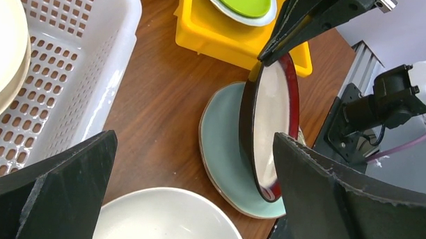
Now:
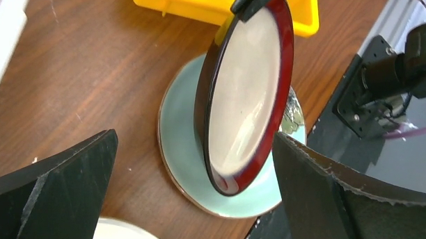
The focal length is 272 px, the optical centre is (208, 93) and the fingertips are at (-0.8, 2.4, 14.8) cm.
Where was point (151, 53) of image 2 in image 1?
[188, 82]
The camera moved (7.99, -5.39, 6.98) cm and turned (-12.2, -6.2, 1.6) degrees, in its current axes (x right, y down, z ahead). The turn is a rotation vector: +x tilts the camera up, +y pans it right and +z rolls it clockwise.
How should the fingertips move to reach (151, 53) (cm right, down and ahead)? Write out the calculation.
In image 1: (188, 82)
Lens distortion: small
Corrected for the turn = (188, 82) rotated by (12.2, 6.2, -1.6) degrees = (216, 23)
Disparity in x = 216 − 151 = 65 px
Pixels from centre = 216 − 208 = 8 px
Depth = (focal length × move right − pixels from centre × move ahead) ÷ disparity = (272 × 7.99 − 8 × 6.98) ÷ 65 = (2173.28 − 55.84) ÷ 65 = 2117.44 ÷ 65 = 32.6 cm
Right of the camera = (x − centre x) × depth ÷ focal length = (151 − 208) × 32.6 ÷ 272 = -6.8 cm
Down from the camera = (y − centre y) × depth ÷ focal length = (53 − 93) × 32.6 ÷ 272 = -4.8 cm
Offset = (right, down, depth) − fingertips = (-6.8, -4.8, 32.6) − (-0.8, 2.4, 14.8) = (-6.0, -7.2, 17.8) cm
If I closed now, would that point be between the fingertips? no
